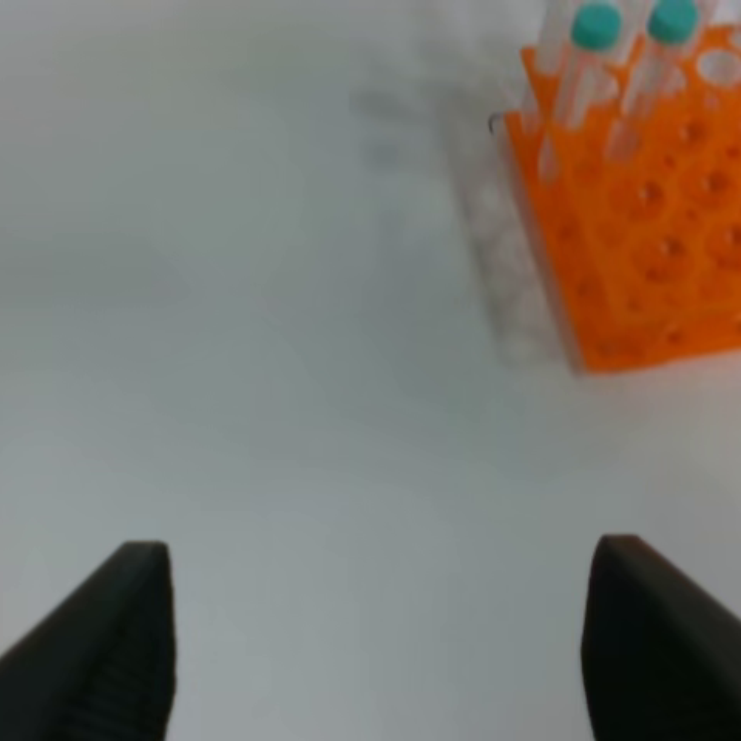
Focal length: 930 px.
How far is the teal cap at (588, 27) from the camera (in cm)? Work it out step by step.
Actual size ≈ 2.2 cm
Edge pixels: (571, 27), (619, 27)
Size in pixels = 619 - 571 = 48 px
Depth = focal length * actual size / size in pixels = 930 * 2.2 / 48 = 42.6 cm
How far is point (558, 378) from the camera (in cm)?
46.3
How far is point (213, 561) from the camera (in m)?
0.410
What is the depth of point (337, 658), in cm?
39.2
